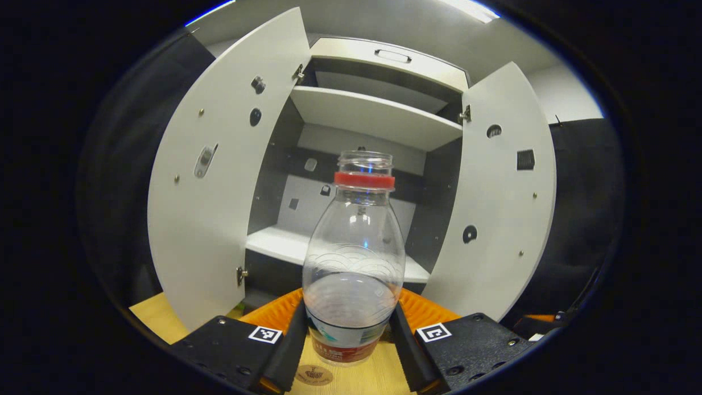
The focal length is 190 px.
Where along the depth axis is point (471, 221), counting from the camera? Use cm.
Approximately 31.1 centimetres.
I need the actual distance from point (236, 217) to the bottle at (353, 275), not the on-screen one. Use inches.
Approximately 12.7 inches.
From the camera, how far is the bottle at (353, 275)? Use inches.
Approximately 3.2 inches.
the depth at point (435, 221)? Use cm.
Approximately 47.8 centimetres.
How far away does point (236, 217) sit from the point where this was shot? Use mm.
Approximately 309 millimetres.
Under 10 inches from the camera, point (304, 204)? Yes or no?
No.
